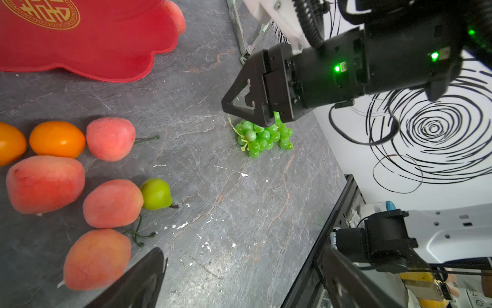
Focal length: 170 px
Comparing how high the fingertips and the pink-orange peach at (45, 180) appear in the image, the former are lower.
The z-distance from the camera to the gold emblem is 7 in.
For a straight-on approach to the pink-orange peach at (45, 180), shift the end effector 6 in left and 1 in up.
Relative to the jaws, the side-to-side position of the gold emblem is 8 in left.
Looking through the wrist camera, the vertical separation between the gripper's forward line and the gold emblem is 5 in up.
